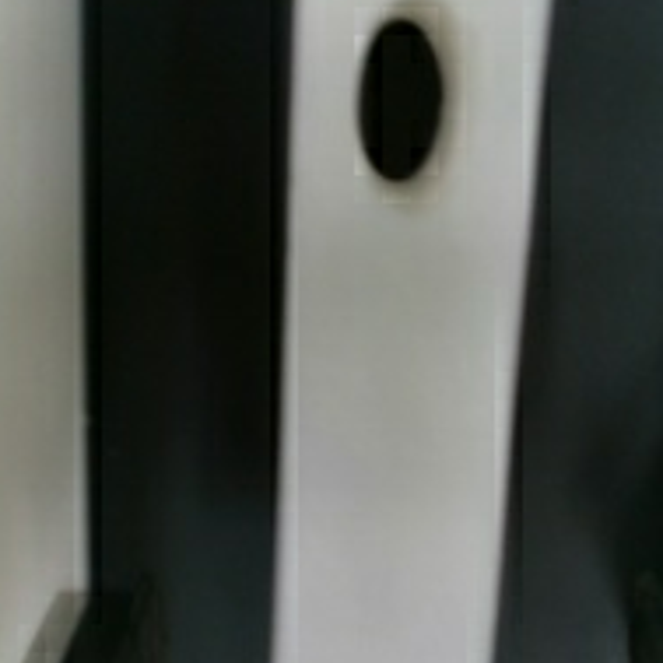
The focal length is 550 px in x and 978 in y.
Prompt: From where the camera sits, does point <496, 548> lie nearer than point <282, 317>? Return JSON.
Response: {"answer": true}

Prompt: From the camera's point of view, is point <422, 170> more than 4.1 centimeters away? Return JSON.
Response: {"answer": true}

Prompt: Is point <40, 349> nearer to the camera than point <506, 145>, or the other way round? Return JSON.
Response: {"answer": "point <506, 145>"}

Prompt: What depth does the camera see point <103, 503> at in cm? Return JSON.
Response: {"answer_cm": 10.9}

Prompt: How far does the camera sit from point <61, 310> in cm? Return JSON.
Response: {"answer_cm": 9.9}

